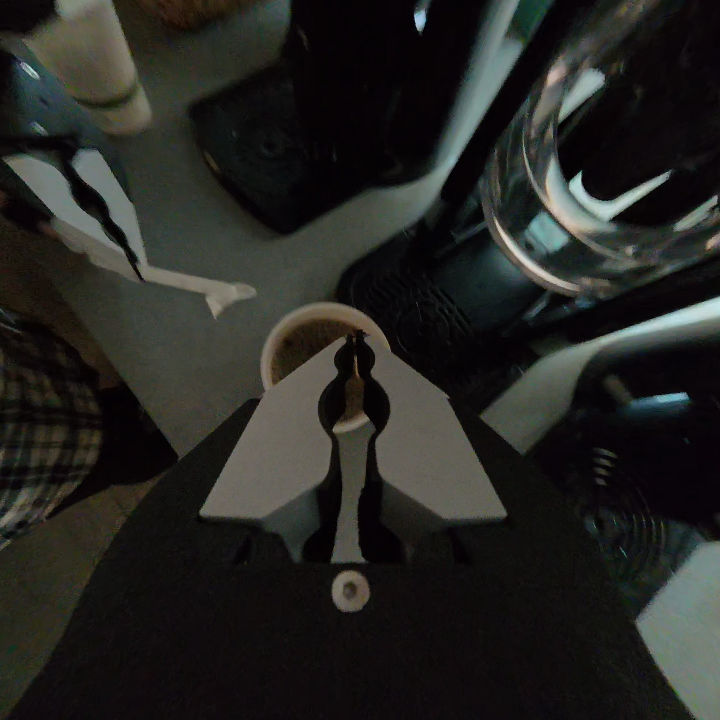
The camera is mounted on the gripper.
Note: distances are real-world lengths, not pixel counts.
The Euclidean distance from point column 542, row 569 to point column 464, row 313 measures 314 mm.
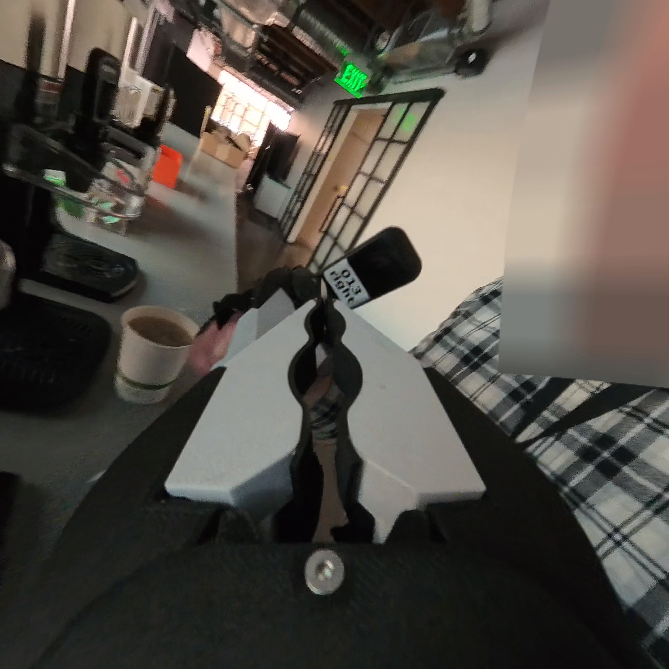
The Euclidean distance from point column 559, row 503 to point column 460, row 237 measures 2516 mm.
